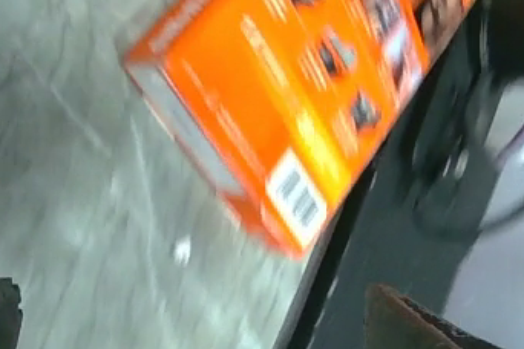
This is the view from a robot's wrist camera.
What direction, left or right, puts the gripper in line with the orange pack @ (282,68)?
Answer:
right
